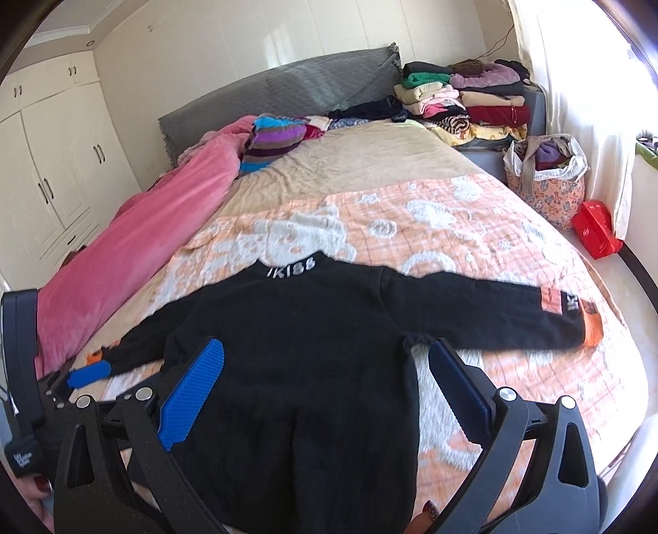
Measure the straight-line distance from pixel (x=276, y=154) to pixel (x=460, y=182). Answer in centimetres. 92.6cm
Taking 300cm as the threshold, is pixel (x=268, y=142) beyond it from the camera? no
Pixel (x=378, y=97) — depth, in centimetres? 158.9cm
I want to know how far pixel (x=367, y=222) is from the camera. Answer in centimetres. 55.3cm
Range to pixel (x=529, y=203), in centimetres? 106.6cm
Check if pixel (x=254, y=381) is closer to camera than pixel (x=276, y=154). yes
